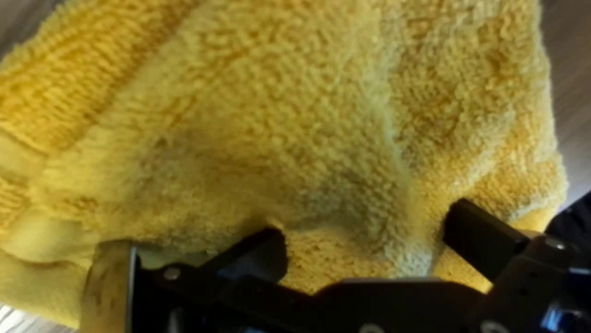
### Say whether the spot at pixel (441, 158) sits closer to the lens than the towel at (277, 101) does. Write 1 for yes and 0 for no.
0

